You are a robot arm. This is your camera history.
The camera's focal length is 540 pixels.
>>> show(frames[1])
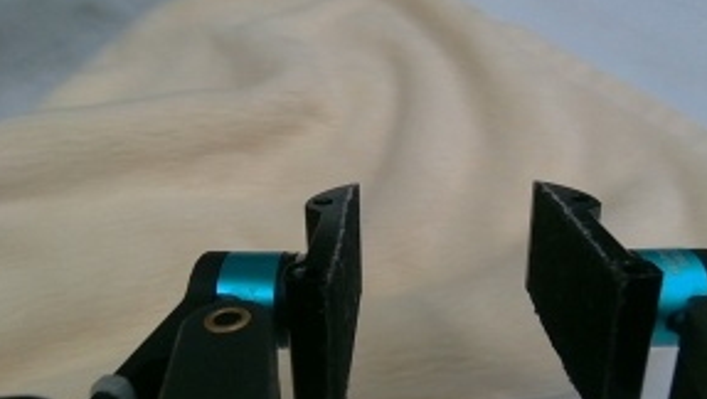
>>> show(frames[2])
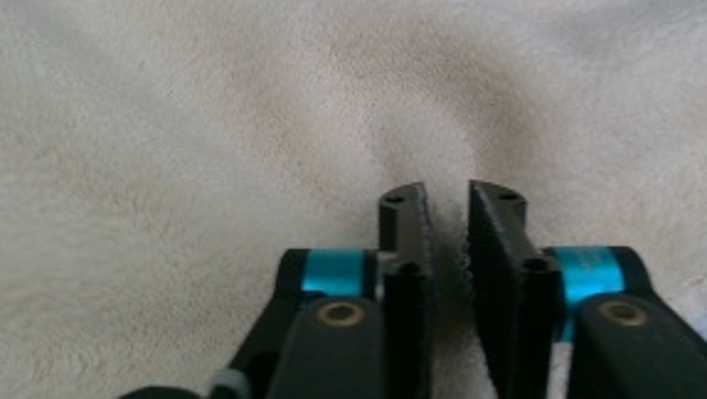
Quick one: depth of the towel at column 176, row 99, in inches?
5.2 inches

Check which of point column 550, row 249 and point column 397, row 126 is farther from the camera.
Point column 397, row 126

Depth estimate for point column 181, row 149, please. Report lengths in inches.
4.9 inches

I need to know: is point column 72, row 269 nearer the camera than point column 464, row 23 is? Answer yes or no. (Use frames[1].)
Yes

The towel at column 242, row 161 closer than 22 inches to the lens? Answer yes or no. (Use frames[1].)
Yes

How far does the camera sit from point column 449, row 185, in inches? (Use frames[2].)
5.0 inches

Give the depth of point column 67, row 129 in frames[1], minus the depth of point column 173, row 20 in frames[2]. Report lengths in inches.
4.5 inches

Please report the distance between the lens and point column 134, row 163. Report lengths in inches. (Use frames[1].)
10.2 inches

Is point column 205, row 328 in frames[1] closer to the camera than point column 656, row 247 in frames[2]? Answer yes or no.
Yes

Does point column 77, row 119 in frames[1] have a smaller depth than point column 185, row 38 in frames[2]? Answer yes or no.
No

